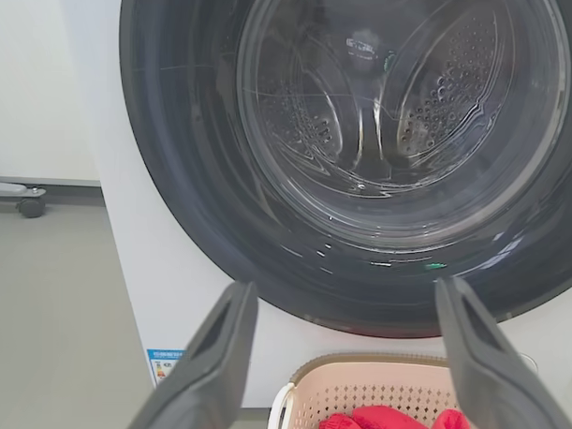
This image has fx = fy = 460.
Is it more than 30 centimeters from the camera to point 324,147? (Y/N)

Y.

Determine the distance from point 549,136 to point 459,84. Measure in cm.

9.4 centimeters.

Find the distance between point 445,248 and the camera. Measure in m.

0.425 meters.

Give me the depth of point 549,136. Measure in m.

0.383 meters.

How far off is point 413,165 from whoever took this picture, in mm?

464 millimeters.

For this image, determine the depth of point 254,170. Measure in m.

0.445 meters.

